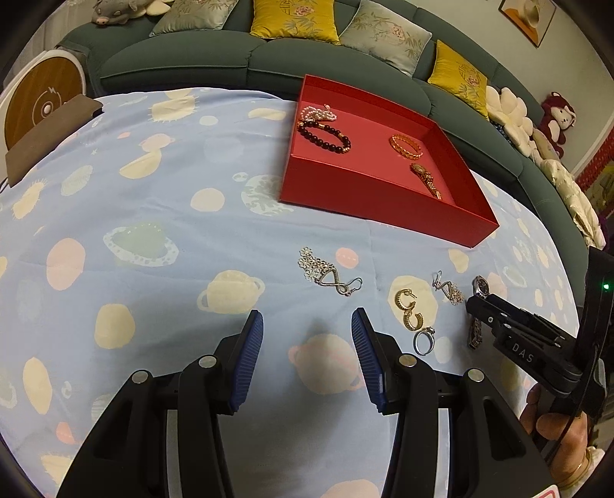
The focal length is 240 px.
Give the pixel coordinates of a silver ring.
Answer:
[423, 340]

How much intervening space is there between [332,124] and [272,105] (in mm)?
93

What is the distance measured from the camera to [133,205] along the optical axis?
160mm

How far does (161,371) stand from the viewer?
11.1cm

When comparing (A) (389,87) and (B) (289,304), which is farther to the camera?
(A) (389,87)

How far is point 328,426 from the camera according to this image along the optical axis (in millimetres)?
121

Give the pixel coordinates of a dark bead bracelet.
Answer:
[324,136]

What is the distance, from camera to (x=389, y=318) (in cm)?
17.2

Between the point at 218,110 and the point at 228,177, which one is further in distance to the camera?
the point at 218,110

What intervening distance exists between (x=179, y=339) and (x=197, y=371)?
0.227 feet

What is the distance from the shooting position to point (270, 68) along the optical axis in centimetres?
61.3

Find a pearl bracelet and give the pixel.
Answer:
(318, 113)

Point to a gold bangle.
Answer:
[405,146]

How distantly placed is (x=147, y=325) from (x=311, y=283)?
0.118 m

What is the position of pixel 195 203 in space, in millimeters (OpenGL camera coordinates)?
(-95, 45, -179)

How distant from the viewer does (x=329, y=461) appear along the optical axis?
10.8 cm

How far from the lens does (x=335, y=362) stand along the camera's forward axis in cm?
14.5

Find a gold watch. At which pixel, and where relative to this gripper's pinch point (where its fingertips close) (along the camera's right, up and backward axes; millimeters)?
(426, 179), offset (159, 140, -148)

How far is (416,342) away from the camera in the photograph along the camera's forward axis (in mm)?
165

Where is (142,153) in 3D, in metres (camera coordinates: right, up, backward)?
(-0.179, 0.113, -0.193)

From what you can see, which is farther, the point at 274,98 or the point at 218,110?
the point at 274,98

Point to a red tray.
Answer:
[345,191]

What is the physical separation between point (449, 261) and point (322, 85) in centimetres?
30.5
